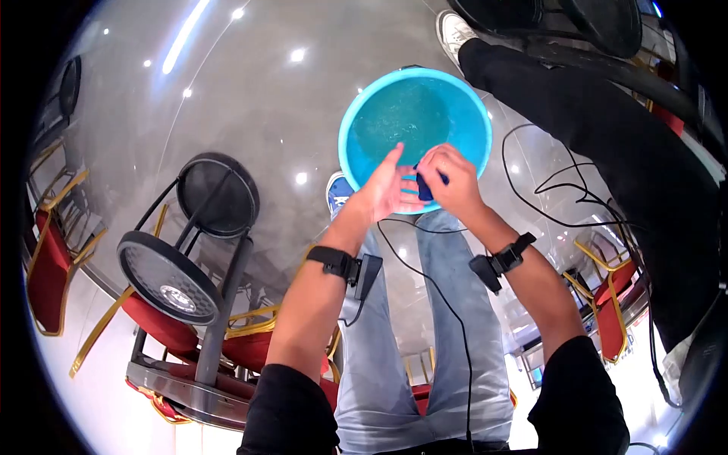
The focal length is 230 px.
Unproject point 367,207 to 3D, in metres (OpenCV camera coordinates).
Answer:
(-0.020, -0.042, 0.358)

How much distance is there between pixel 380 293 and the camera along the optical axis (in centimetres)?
61.3

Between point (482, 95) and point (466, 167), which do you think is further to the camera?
point (482, 95)

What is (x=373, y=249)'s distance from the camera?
0.736 metres

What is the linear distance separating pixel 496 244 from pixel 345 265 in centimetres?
23.8

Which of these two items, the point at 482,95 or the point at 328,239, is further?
the point at 482,95

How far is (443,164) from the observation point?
0.322 metres

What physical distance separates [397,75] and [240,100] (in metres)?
0.489

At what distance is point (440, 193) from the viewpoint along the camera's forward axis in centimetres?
34.4

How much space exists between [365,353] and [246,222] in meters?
0.630

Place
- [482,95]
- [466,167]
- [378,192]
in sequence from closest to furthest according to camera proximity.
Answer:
[466,167]
[378,192]
[482,95]

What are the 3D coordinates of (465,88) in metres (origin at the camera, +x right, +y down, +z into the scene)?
(0.163, -0.280, 0.362)

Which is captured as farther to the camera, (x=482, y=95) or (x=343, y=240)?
(x=482, y=95)

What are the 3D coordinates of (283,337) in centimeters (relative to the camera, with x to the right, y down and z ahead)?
(-12.4, 13.3, 26.1)

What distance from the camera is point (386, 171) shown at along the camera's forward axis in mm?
361

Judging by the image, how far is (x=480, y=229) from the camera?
1.153 ft

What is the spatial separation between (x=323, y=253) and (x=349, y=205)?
8.2cm

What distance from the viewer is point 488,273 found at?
35.7cm

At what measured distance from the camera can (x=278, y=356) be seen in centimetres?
24.6

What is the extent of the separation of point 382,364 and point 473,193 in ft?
1.193

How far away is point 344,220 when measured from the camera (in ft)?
1.107

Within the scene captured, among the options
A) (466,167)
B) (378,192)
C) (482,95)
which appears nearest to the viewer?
(466,167)

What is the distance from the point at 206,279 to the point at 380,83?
0.538m
